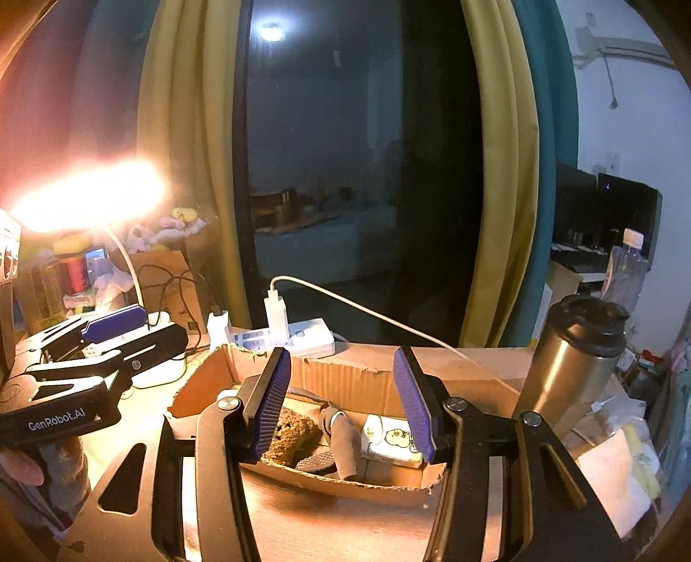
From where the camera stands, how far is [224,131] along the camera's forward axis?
1.288 feet

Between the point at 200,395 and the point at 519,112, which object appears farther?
the point at 519,112

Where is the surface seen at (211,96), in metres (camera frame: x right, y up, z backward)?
(-0.233, 0.334, -0.348)

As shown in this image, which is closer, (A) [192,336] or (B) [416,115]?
(A) [192,336]

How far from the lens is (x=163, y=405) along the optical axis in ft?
0.915

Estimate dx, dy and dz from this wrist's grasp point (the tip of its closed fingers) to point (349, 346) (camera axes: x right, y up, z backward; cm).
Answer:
(1.1, -6.4, -28.8)

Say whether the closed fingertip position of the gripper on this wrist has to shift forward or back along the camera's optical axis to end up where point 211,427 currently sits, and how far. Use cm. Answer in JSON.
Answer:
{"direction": "back", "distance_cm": 6.7}

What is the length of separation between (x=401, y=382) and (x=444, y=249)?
2.541 ft

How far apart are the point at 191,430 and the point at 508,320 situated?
0.971m

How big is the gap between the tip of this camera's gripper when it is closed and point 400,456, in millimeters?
154

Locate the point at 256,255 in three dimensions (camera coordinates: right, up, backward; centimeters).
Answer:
(-24.3, 8.0, -73.2)

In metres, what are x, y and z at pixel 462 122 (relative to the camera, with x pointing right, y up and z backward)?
(0.382, 0.508, -0.669)

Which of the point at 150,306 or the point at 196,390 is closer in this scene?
the point at 196,390

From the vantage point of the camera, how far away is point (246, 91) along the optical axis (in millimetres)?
547

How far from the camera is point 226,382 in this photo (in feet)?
1.016

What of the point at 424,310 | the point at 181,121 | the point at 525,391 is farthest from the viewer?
the point at 424,310

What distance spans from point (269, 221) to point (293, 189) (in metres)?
0.109

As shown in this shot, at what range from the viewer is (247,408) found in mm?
77

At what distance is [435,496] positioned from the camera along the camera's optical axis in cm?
17.9

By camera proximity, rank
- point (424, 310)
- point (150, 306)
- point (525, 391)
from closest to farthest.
point (525, 391) < point (150, 306) < point (424, 310)

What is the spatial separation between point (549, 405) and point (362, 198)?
0.683 meters

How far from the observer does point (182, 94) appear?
0.376 m

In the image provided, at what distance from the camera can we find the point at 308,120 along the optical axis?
62.8cm

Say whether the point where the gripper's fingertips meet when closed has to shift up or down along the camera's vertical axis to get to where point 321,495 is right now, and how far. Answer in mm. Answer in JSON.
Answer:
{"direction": "down", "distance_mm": 163}

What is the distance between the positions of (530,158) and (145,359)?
914 mm

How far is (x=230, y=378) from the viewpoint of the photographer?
1.042 feet

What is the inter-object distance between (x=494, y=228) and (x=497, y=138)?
25.9 cm
